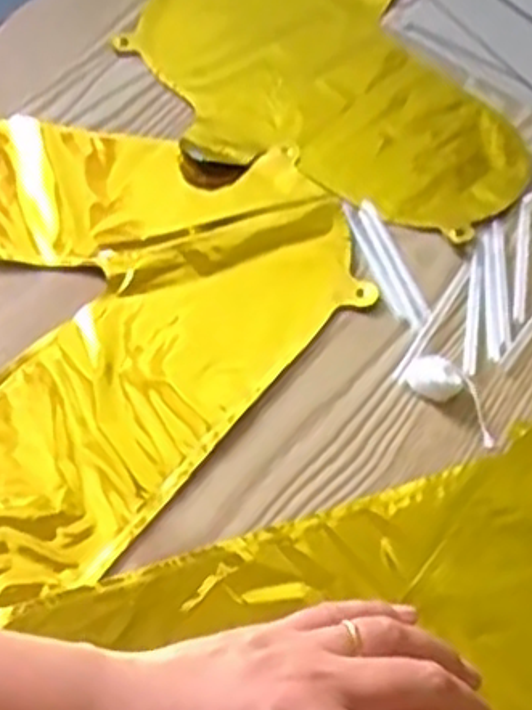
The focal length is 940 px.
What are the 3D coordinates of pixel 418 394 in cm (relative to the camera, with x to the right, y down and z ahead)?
(6.9, 1.9, 44.1)

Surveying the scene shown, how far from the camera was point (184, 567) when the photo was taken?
1.226 ft

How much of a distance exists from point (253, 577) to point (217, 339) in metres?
0.123

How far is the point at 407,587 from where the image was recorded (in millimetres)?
382

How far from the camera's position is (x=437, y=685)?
311 mm

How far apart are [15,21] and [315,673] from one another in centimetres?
45.8

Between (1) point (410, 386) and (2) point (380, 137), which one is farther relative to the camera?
(2) point (380, 137)

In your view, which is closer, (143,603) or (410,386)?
(143,603)

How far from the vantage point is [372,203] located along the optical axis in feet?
1.700

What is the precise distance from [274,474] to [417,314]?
0.119 meters

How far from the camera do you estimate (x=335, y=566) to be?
15.11 inches

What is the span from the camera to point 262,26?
625mm

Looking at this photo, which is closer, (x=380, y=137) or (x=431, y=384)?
(x=431, y=384)

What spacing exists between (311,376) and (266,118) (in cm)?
18.6

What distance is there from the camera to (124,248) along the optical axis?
485 millimetres

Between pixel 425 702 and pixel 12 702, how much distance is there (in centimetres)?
13.6

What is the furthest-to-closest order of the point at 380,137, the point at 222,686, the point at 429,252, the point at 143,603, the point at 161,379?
the point at 380,137 → the point at 429,252 → the point at 161,379 → the point at 143,603 → the point at 222,686

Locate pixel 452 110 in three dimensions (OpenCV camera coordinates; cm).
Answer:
(10.5, -13.8, 57.9)

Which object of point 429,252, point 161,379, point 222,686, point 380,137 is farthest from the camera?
point 380,137

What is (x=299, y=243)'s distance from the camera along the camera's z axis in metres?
0.499

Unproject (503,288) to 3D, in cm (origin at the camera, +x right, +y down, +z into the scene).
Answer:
(11.6, -3.1, 48.9)

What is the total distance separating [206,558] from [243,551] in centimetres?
1.6

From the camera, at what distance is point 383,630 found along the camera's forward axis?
33.1 centimetres
